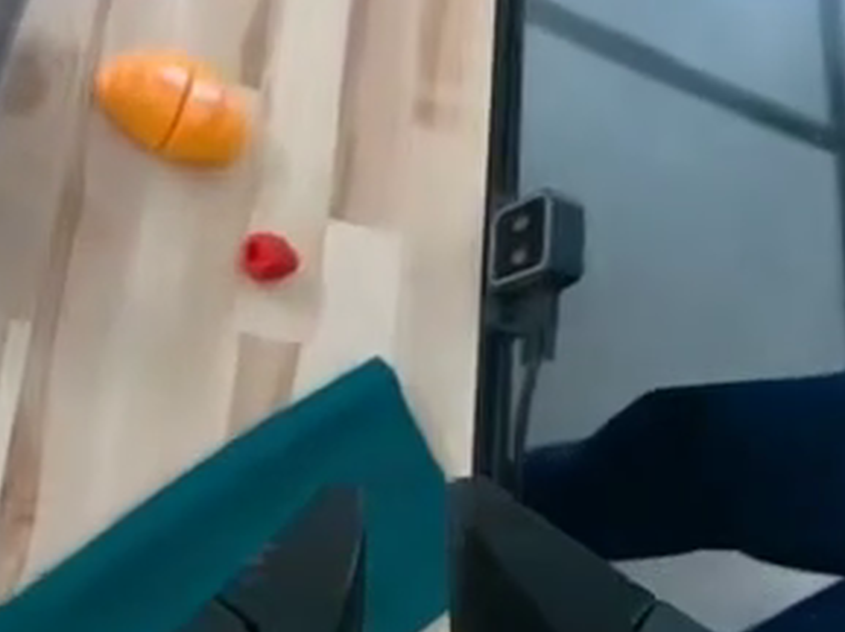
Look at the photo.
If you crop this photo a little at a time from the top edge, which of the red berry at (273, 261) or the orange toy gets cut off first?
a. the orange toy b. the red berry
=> a. the orange toy
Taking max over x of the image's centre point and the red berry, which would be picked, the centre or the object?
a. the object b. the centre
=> b. the centre
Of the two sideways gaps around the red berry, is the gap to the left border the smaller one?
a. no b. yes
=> b. yes
